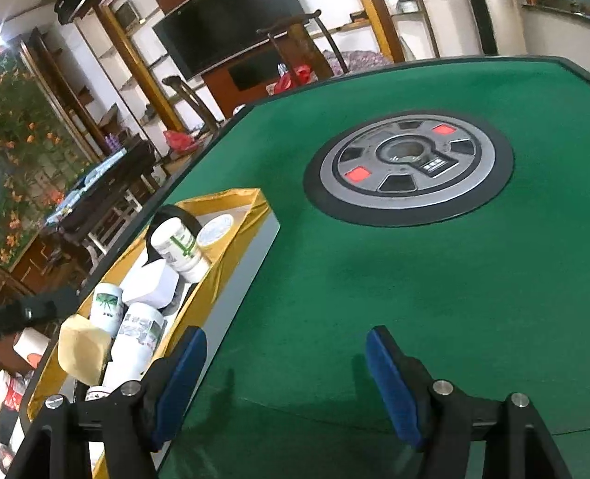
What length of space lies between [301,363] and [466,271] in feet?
0.379

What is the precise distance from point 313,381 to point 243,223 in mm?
120

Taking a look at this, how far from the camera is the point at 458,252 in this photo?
0.545ft

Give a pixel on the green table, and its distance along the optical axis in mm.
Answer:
(451, 288), 151 mm

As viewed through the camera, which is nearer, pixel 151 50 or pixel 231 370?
pixel 231 370

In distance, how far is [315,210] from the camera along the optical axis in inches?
10.17

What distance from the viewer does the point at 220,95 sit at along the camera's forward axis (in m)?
2.323

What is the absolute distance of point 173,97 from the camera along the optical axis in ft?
7.962

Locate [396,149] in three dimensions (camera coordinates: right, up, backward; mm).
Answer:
(109, 97, -282)

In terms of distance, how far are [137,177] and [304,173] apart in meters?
1.708

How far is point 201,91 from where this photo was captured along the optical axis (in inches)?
92.02

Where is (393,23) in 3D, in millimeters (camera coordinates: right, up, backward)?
(694, 1516, -1484)

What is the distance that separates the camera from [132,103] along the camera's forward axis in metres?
2.488

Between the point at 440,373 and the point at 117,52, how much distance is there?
3.355 meters

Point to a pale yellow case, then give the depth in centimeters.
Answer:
(81, 353), 15.4 centimeters

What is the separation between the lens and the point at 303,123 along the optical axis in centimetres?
45.0

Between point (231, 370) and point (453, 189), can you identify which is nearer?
point (231, 370)

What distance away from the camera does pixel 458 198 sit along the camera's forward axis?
0.198m

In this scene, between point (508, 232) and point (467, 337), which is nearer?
point (467, 337)
